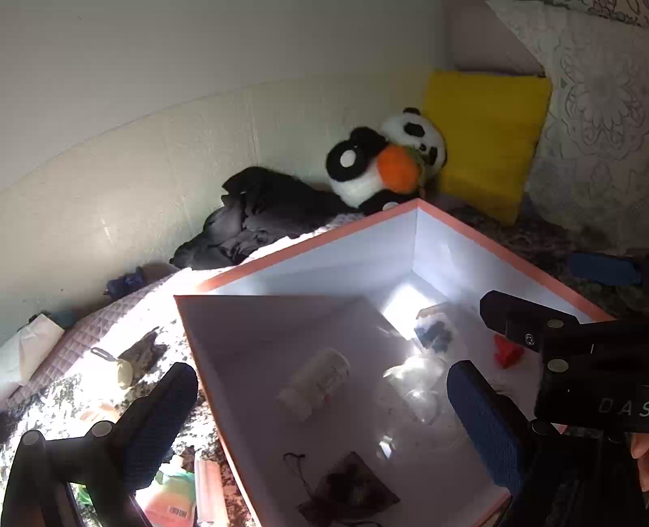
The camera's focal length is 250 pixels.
What's the distance from my viewpoint to the bottle seen at (122, 371)?
Answer:
approx. 30.2 centimeters
Depth check: which is nearer the camera, the spot at (484, 120) or the flower tray seen at (316, 383)?
Answer:
the flower tray seen at (316, 383)
The spot at (252, 191) is how far from the camera?
Answer:
approx. 56.6 centimeters
